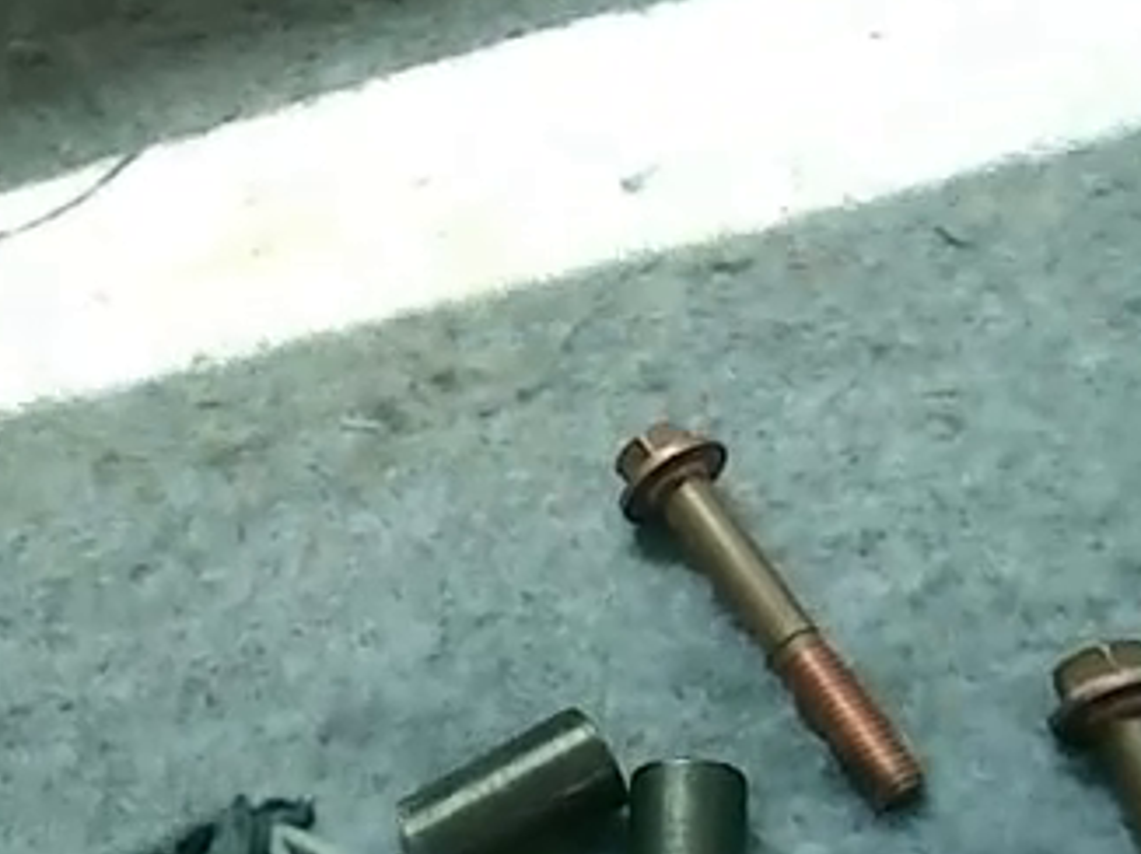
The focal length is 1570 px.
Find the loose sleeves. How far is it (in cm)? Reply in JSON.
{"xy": [516, 796], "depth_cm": 24.2}
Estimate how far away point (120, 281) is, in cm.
33.8
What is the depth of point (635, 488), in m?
0.269
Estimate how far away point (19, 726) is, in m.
0.282
